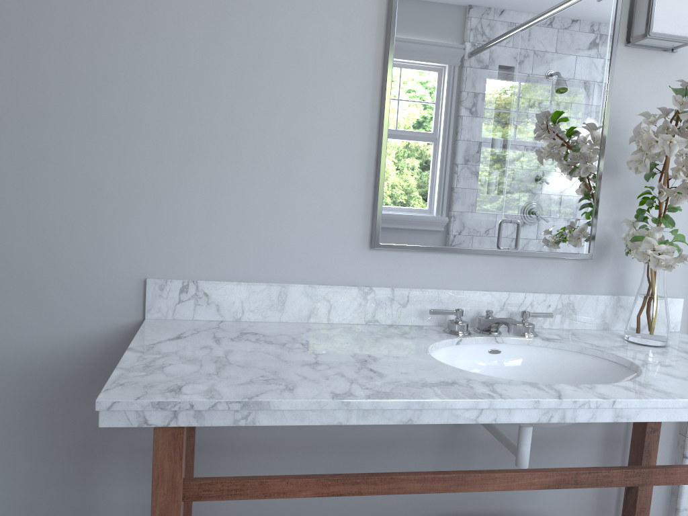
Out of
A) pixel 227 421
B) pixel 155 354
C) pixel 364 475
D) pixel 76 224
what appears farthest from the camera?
pixel 76 224

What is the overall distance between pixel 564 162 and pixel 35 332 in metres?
1.56

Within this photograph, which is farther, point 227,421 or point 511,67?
point 511,67

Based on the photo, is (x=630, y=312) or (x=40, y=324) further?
(x=630, y=312)

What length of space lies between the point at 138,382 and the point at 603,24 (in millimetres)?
1595

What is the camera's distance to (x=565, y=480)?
1247mm

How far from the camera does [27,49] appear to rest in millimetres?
1489

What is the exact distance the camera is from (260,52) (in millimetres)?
1596

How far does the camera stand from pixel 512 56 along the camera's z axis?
1704 mm

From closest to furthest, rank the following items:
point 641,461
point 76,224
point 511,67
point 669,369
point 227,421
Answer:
point 227,421 < point 669,369 < point 76,224 < point 511,67 < point 641,461

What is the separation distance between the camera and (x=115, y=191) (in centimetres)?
157

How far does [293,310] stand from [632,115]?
1191 mm

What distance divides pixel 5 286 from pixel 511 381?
1278 millimetres

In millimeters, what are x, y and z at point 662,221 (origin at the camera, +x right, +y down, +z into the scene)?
(884, -102, 1656)

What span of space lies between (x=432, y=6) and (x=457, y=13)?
7 centimetres

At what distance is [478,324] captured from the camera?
1.73 meters

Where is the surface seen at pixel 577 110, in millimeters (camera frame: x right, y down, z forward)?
(690, -436, 1761)

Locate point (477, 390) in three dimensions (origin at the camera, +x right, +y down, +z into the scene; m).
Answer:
(0.27, 0.26, 1.19)

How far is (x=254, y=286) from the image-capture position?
165cm

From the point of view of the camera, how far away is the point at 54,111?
4.98 feet

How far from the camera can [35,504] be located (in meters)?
1.63

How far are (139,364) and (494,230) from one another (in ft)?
3.48

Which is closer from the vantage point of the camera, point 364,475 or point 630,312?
point 364,475
